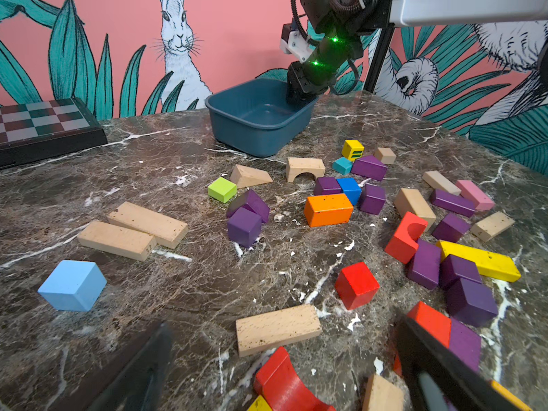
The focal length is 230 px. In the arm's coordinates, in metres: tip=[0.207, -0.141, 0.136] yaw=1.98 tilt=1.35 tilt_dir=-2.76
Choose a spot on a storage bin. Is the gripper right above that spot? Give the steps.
Storage bin: pixel (255, 138)
Going straight down, the gripper lands at: (264, 398)
Gap right in the picture ≈ -0.036 m
Gap up in the picture ≈ 0.321 m
Picture right, in the arm's axes = (cos(yaw), sin(yaw)) = (cos(1.98), sin(1.98)) = (-0.398, 0.917)
Picture up, in the arm's axes = (-sin(yaw), cos(yaw)) = (-0.917, -0.398)
Move = gap right · picture right + gap up · picture up = -0.036 · (-0.398, 0.917) + 0.321 · (-0.917, -0.398) = (-0.280, -0.161) m
Target = tip + move = (0.207, -0.141) + (-0.280, -0.161) = (-0.073, -0.302) m
Distance to move = √((-0.280)² + (-0.161)²) = 0.323 m
Lined up (within 0.02 m)? 0.323 ≥ 0.02, so no
